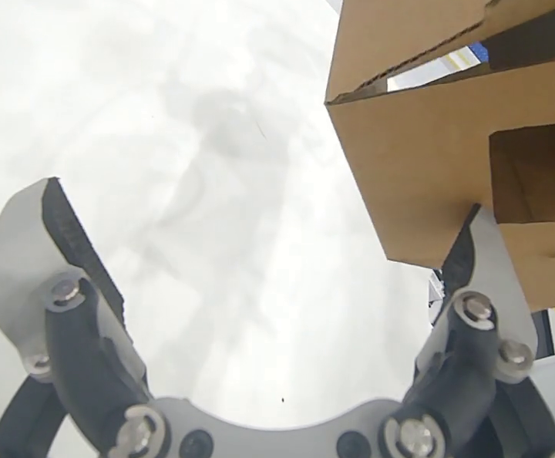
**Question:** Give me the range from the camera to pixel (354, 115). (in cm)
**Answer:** Close to 9.9 centimetres.

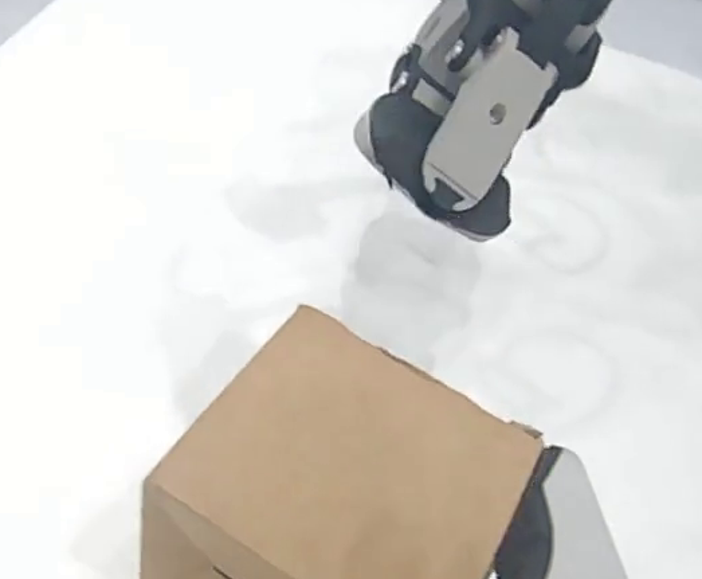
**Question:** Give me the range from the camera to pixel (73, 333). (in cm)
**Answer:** Close to 27.0 centimetres.

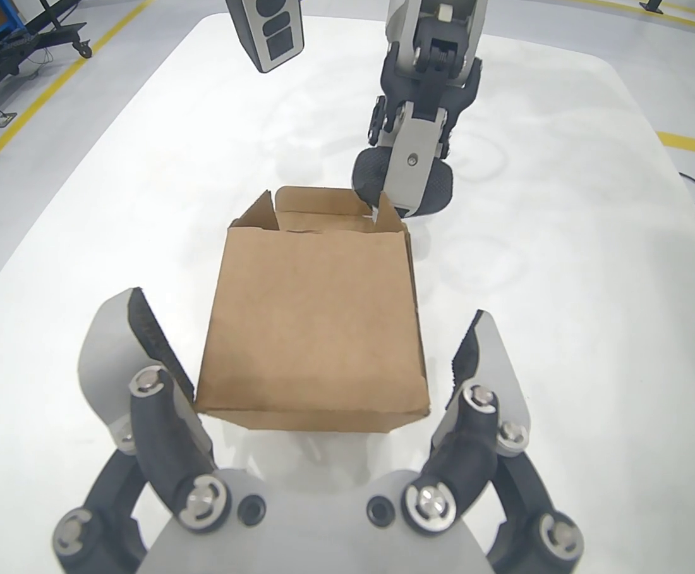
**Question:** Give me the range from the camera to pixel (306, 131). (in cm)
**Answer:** Close to 30.1 centimetres.

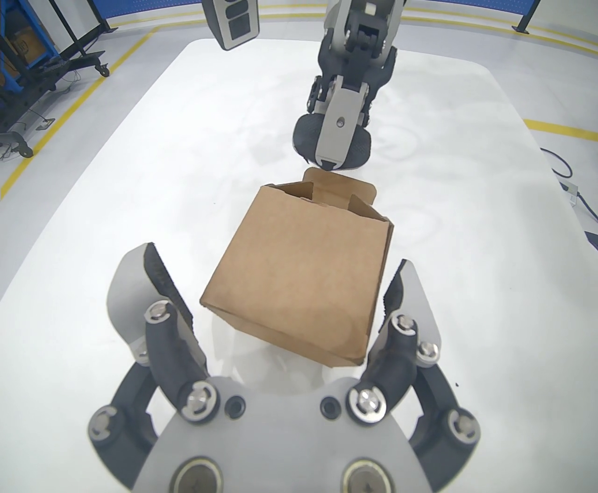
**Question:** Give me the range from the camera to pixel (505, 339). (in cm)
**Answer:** Close to 17.0 centimetres.

